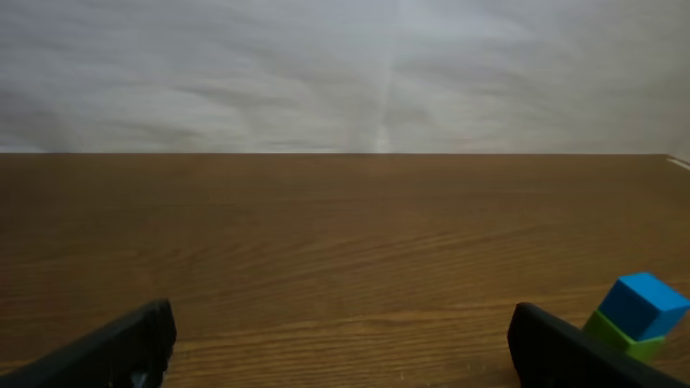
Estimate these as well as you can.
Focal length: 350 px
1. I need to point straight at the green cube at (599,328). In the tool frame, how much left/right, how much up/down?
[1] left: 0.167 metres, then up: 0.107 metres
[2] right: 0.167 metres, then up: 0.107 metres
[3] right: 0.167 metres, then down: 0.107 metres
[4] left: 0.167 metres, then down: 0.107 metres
[3] right: 0.167 metres, then down: 0.107 metres
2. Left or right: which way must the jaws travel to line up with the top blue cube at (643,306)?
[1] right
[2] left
[1] right
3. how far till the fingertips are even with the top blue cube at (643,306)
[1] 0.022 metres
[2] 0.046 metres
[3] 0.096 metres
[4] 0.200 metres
[3] 0.096 metres
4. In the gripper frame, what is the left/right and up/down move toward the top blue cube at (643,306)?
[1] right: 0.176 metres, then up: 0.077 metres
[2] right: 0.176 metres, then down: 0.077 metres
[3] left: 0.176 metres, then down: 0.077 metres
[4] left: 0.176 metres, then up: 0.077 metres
[2] right: 0.176 metres, then down: 0.077 metres
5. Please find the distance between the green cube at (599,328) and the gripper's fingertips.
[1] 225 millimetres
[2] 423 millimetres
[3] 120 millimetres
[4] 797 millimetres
[1] 225 millimetres
